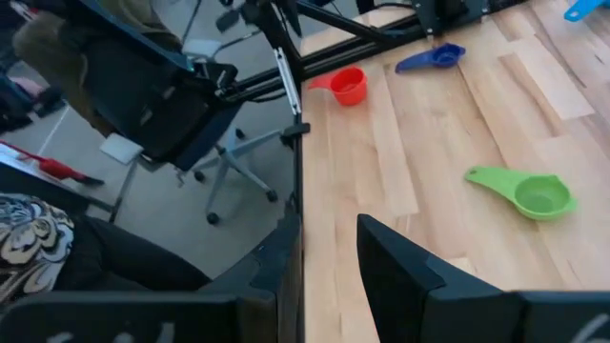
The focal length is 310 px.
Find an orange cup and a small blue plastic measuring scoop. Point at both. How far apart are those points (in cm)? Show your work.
Orange cup: pixel (344, 81), depth ≈ 67.5 cm
Small blue plastic measuring scoop: pixel (441, 57), depth ≈ 61.5 cm
Offset in the image plane ≈ 19.0 cm
Depth offset = 67.5 - 61.5 = 6.0 cm
Distance = √(offset in the image plane² + depth offset²) = √(19.0² + 6.0²) = 19.9 cm
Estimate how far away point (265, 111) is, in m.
2.12
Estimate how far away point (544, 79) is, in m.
0.51
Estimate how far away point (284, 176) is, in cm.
174.8
